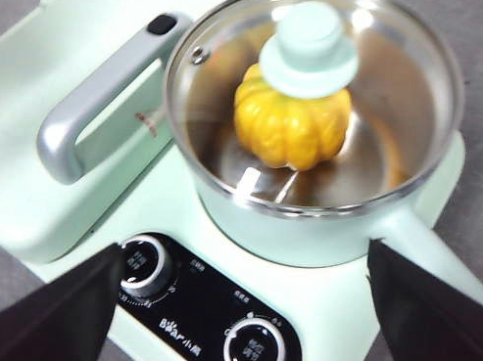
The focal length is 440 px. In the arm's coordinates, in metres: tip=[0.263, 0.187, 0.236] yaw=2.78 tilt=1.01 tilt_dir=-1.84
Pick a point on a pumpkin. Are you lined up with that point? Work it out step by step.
Pumpkin: at (294, 127)
Going straight down, the gripper lands at: (278, 359)
Error right in the picture: about 0.017 m
Error up in the picture: about 0.124 m
Picture right, in the arm's axes = (cos(yaw), sin(yaw)) = (cos(2.78), sin(2.78)) = (-0.935, 0.354)
Picture up, in the arm's axes = (-sin(yaw), cos(yaw)) = (-0.354, -0.935)
Move = error right * picture right + error up * picture up = 0.017 * (-0.935, 0.354) + 0.124 * (-0.354, -0.935) = (-0.060, -0.110) m
Goal = tip + move = (0.263, 0.187) + (-0.060, -0.110) = (0.203, 0.077) m
Distance to move = sqrt((-0.060)^2 + (-0.110)^2) = 0.125 m
Lined up (within 0.02 m)? 0.125 >= 0.02, so no
